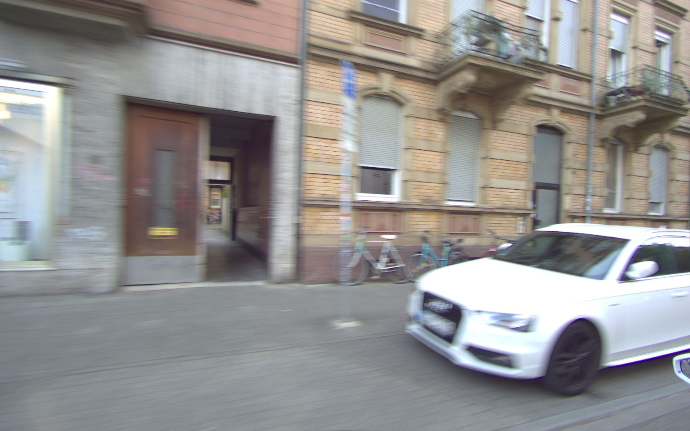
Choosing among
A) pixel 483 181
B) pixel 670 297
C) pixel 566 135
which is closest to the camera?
pixel 670 297

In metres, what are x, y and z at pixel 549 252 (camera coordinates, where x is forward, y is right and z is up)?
(5.07, 2.89, -0.48)

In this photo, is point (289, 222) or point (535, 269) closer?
point (535, 269)

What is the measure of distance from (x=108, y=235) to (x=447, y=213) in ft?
21.7

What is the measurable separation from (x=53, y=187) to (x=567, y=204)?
1131cm

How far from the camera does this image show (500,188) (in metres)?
8.77

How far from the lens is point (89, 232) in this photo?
5.46 metres

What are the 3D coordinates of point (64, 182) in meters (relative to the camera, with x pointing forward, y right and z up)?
(5.30, -4.23, 0.51)

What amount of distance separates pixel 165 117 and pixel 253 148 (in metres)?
4.65

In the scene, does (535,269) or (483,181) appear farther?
(483,181)

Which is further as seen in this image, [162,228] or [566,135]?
[566,135]

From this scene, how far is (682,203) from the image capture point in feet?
39.3

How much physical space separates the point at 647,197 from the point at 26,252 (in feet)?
51.9

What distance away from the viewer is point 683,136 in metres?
11.9

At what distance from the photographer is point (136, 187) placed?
6016mm

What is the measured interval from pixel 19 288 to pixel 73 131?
7.66 ft

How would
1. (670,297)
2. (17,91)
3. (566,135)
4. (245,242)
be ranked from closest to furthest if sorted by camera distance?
(670,297), (17,91), (566,135), (245,242)

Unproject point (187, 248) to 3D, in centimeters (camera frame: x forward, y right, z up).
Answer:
(637, -289, -53)

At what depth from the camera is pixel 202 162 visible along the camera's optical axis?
644 cm

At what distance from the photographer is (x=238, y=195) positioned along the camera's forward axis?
47.6 ft

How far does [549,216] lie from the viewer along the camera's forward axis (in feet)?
32.8

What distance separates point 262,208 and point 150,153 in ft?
8.37

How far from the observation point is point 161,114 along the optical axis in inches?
241
